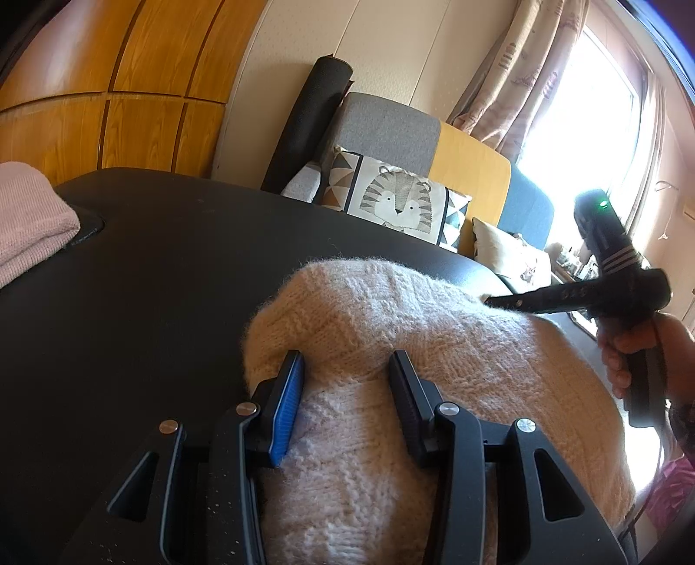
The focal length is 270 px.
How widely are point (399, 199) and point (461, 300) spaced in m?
0.706

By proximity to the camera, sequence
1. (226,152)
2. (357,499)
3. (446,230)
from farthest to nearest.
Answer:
(226,152), (446,230), (357,499)

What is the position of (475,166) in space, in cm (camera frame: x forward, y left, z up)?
(89.2, -53.6, 49.7)

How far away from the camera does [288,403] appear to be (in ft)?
0.289

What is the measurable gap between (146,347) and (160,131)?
0.814m

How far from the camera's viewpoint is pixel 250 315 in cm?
17.7

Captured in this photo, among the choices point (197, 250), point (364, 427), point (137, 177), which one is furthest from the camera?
point (137, 177)

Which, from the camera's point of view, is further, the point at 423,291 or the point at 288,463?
the point at 423,291

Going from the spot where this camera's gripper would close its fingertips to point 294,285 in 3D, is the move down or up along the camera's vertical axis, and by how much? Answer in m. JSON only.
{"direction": "up", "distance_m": 0.037}

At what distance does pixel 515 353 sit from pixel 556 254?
1792 mm

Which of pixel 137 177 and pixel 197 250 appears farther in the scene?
pixel 137 177

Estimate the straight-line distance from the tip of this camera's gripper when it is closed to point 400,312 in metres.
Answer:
0.040

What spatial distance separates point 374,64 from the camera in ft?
2.794

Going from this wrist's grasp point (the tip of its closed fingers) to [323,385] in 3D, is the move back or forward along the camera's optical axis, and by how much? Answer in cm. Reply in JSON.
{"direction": "back", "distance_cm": 2.1}

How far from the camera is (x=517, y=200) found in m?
0.950

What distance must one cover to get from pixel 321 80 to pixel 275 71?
0.273 metres

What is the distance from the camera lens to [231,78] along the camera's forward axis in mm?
807

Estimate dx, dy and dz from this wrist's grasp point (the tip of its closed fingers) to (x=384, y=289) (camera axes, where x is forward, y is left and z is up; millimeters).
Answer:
(19, -24, 35)

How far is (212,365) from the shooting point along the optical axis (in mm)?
133

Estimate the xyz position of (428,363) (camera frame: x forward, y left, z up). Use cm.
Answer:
(12.2, -4.2, -3.5)

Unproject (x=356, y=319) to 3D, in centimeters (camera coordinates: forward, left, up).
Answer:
(12.6, -0.7, -1.4)

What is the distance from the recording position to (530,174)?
39.63 inches

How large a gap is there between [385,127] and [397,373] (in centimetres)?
97.0

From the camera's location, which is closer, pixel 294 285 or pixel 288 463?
pixel 288 463

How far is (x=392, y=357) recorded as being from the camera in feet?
0.373

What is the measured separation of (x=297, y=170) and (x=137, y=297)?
906 mm

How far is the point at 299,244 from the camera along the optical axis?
0.292m
